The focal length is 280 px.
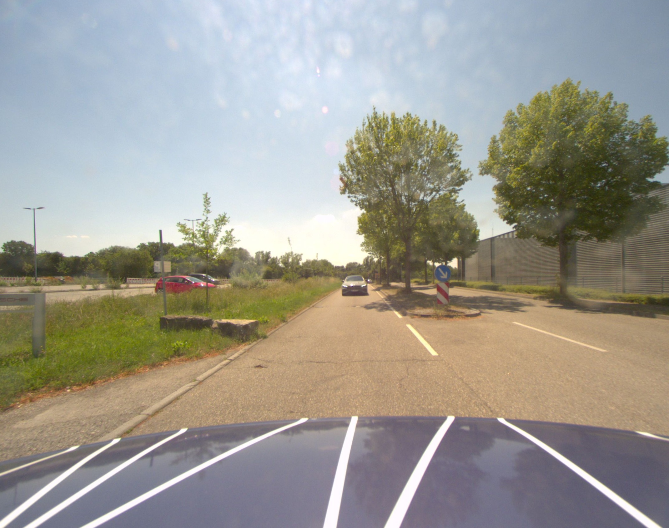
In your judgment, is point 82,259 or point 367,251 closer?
point 367,251

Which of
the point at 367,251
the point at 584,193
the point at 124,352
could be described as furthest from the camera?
the point at 367,251

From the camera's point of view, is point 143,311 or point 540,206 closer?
point 143,311

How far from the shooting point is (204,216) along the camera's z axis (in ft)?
39.9

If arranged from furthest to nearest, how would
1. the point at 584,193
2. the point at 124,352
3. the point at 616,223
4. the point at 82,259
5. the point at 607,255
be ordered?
the point at 82,259
the point at 607,255
the point at 616,223
the point at 584,193
the point at 124,352

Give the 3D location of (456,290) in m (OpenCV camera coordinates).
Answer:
(9.12, 2.00, 20.39)

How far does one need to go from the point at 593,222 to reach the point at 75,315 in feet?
57.1

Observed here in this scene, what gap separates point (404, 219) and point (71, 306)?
14.1m

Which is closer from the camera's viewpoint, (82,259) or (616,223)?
(616,223)

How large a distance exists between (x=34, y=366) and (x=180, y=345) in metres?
2.08

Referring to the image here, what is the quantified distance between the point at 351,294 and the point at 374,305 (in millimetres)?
8349

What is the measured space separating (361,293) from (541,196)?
12666 millimetres

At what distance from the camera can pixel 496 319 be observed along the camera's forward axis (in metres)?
8.56

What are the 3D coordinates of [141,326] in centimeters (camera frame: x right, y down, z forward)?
(-518, 171, 807)

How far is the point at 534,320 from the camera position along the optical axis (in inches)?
317

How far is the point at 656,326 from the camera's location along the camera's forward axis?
259 inches

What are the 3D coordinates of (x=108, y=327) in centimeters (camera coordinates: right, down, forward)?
(-625, 179, 839)

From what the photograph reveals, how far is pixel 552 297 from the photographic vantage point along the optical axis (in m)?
12.0

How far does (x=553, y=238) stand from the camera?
13.6 m

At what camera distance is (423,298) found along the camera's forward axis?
14491 millimetres

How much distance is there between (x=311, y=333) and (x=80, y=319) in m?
6.43

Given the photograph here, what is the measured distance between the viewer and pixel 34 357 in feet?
16.8

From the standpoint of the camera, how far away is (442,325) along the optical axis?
808cm
